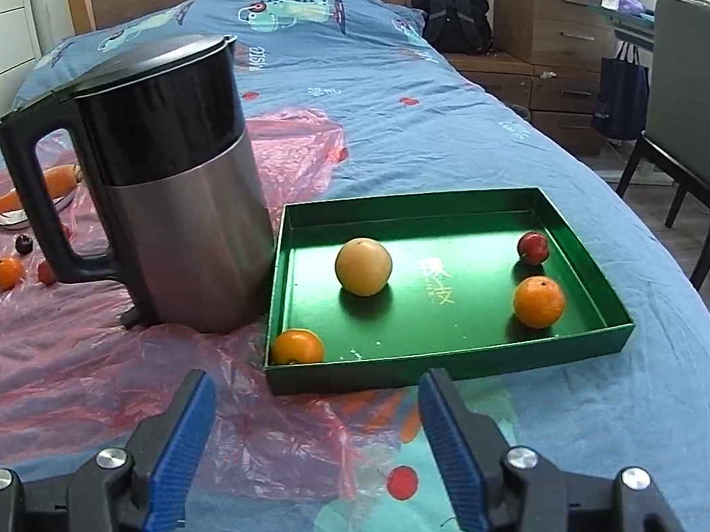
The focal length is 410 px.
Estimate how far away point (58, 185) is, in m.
0.58
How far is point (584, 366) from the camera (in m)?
0.27
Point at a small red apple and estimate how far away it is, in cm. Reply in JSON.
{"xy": [531, 244], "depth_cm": 35.5}
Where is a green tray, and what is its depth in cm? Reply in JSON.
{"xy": [442, 311], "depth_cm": 34.0}
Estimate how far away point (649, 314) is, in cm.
28.8
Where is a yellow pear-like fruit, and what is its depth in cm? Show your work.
Location: (363, 262)
Edge pixels: (336, 256), (389, 277)
Apparent size = sqrt((389 - 336)^2 + (277 - 256)^2) = 57 px
True size: about 4.8 cm
Depth = focal length * true size / apparent size = 410 * 4.8 / 57 = 34.5 cm
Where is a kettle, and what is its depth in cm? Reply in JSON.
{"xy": [155, 123], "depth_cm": 24.0}
